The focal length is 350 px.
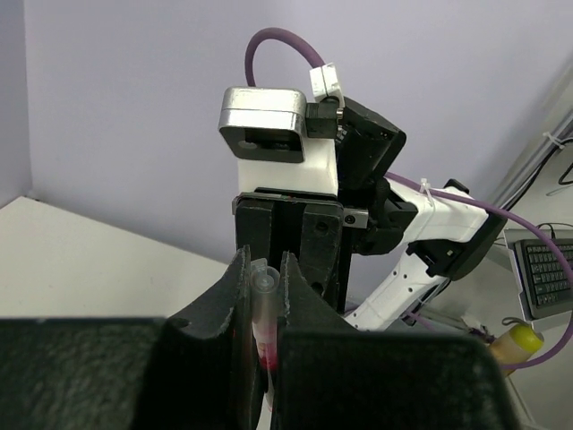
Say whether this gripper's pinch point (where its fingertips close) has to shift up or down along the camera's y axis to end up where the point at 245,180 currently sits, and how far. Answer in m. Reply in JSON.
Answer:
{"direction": "up", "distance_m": 0.040}

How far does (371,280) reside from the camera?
36.35 inches

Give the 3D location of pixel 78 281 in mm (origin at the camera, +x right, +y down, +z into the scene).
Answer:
(-407, 127, 683)

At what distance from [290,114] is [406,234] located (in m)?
0.255

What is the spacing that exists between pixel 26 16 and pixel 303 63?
0.522 meters

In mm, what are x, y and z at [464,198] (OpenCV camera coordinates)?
(220, -23, 428)

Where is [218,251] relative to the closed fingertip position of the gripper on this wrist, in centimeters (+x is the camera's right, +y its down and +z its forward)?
(-16.5, 7.0, 75.5)

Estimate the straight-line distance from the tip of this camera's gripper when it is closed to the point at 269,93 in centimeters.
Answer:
8.1

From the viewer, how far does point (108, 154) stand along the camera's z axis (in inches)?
30.82

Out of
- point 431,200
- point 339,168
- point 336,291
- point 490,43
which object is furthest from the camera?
point 490,43

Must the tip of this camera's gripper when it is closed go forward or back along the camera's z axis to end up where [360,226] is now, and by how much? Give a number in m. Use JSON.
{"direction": "forward", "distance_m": 0.054}

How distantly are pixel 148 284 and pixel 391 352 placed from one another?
30.62 inches

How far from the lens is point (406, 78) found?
0.658 m

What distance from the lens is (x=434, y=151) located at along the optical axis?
73.0 centimetres

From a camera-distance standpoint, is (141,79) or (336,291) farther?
(141,79)

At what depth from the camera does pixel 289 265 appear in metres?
0.124

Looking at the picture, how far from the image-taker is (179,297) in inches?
29.12

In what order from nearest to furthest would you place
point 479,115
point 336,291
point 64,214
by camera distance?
point 336,291 → point 479,115 → point 64,214

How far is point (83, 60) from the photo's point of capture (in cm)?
67.9

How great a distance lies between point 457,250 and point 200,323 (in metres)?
0.482

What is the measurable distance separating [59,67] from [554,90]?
961mm

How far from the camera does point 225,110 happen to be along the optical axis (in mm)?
171

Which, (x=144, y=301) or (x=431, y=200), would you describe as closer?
(x=431, y=200)

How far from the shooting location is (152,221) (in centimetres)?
87.0

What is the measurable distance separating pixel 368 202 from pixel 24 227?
76.3cm

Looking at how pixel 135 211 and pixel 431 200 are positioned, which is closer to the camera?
pixel 431 200

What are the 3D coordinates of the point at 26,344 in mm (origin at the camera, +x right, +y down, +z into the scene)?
(-25, 12, 33)
